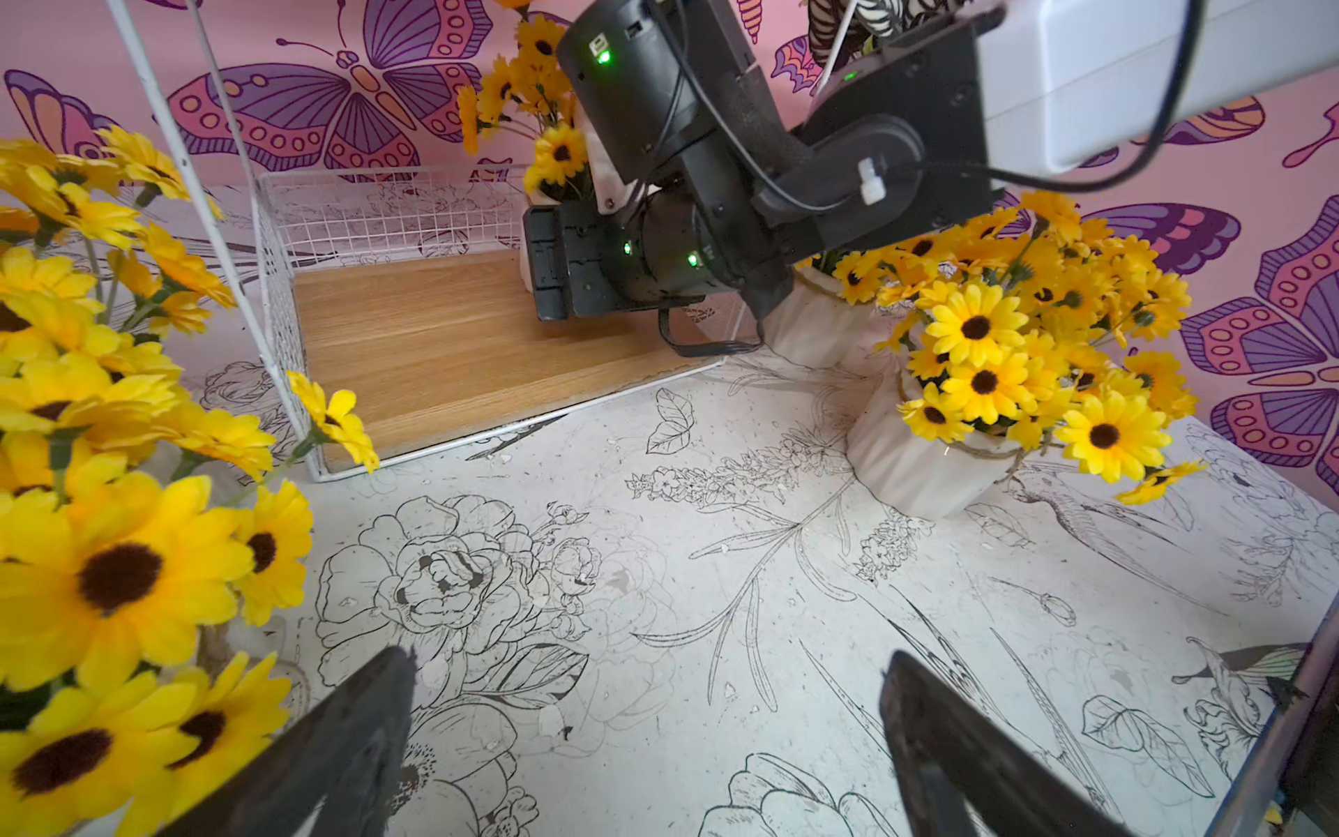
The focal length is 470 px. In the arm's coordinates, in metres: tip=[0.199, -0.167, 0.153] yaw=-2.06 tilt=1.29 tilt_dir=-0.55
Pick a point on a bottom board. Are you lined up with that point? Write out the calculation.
Bottom board: pixel (425, 335)
Where the gripper would land if lowered straight down: (578, 808)
Offset right in the image ≈ -0.140 m
Offset up in the image ≈ 0.250 m
Image right, in the arm's axes = (cos(yaw), sin(yaw)) = (cos(-2.06), sin(-2.06)) = (-0.470, -0.883)
Image up, in the arm's axes = (-sin(yaw), cos(yaw)) = (0.883, -0.470)
Move = offset right × image right + offset up × image up = -0.140 × (-0.470, -0.883) + 0.250 × (0.883, -0.470) = (0.287, 0.006) m
Goal = tip + move = (0.199, -0.167) + (0.287, 0.006) = (0.486, -0.161) m
Length of the move = √(0.287² + 0.006²) = 0.287 m
Lined up (within 0.02 m)? 0.287 ≥ 0.02, so no
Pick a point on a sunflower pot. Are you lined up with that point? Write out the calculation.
Sunflower pot: pixel (927, 478)
Where the gripper would land if lowered straight down: (578, 808)
Offset right in the image ≈ 0.203 m
Offset up in the image ≈ 0.155 m
Image right, in the arm's axes = (cos(yaw), sin(yaw)) = (cos(-2.06), sin(-2.06)) = (-0.470, -0.883)
Image up, in the arm's axes = (-sin(yaw), cos(yaw)) = (0.883, -0.470)
Move = offset right × image right + offset up × image up = 0.203 × (-0.470, -0.883) + 0.155 × (0.883, -0.470) = (0.041, -0.252) m
Goal = tip + move = (0.199, -0.167) + (0.041, -0.252) = (0.240, -0.419) m
Length of the move = √(0.041² + (-0.252)²) = 0.255 m
Lined up (within 0.02 m)? 0.255 ≥ 0.02, so no
